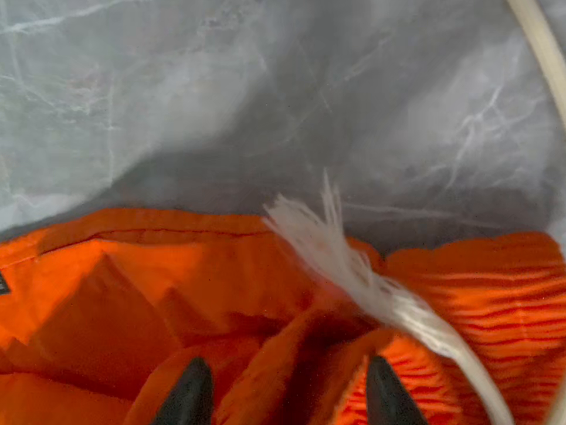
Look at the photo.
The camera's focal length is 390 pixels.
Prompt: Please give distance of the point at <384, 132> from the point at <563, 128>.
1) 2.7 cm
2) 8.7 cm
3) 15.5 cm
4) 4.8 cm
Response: 4

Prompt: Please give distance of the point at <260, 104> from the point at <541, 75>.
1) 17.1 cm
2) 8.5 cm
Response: 2

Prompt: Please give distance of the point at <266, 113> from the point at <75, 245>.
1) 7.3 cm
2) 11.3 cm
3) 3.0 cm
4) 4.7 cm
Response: 2

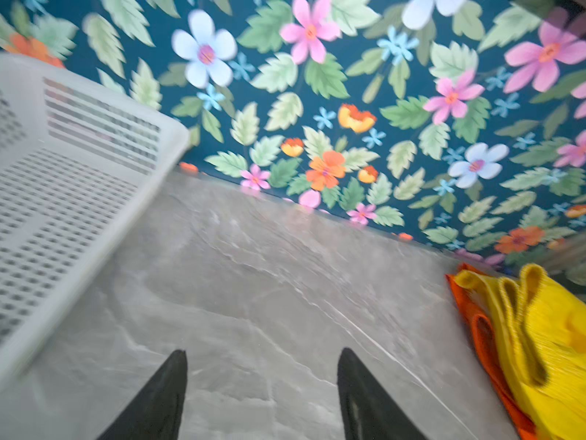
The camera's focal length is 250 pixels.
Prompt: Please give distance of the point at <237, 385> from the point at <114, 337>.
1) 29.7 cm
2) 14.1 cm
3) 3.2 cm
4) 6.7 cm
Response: 2

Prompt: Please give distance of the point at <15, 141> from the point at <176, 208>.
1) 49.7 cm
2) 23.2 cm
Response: 2

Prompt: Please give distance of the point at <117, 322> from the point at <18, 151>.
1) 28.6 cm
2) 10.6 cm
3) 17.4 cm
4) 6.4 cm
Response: 1

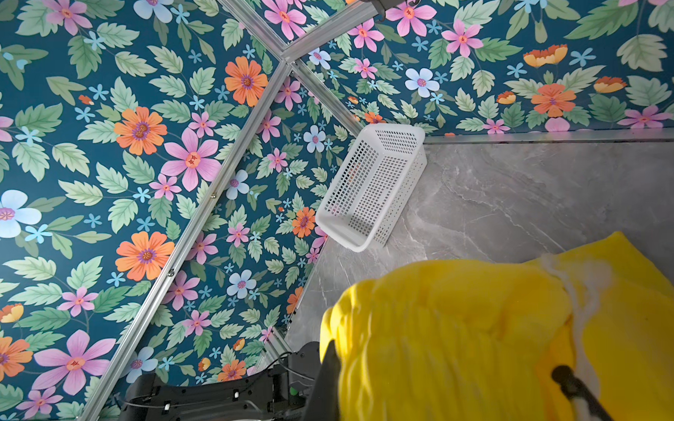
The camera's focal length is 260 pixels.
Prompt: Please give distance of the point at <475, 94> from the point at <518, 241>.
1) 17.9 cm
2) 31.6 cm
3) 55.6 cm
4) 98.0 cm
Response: 2

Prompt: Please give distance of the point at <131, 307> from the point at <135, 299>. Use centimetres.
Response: 2.0 cm

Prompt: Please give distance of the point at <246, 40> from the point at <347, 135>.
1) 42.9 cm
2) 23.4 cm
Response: 1

